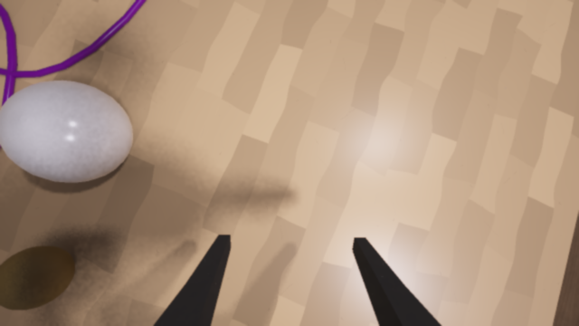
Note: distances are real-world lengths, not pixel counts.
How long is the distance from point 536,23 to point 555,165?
13.8 centimetres

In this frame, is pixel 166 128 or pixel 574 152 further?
pixel 574 152

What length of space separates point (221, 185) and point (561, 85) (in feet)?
1.083

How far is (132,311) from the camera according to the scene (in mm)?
186

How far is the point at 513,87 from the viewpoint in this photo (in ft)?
0.746

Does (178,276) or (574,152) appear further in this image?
(574,152)

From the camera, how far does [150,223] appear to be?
0.193 metres

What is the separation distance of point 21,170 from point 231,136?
16.4 cm

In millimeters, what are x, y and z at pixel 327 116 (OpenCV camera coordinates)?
(34, -41, 212)

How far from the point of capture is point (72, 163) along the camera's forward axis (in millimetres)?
143

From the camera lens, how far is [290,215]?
201mm

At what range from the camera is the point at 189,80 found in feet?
0.676

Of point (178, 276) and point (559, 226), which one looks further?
point (559, 226)

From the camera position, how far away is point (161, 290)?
18.9 centimetres

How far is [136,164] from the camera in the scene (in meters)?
0.196

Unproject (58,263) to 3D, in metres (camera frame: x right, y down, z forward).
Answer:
(-0.155, 0.068, 0.163)

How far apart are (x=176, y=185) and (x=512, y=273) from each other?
0.970 feet
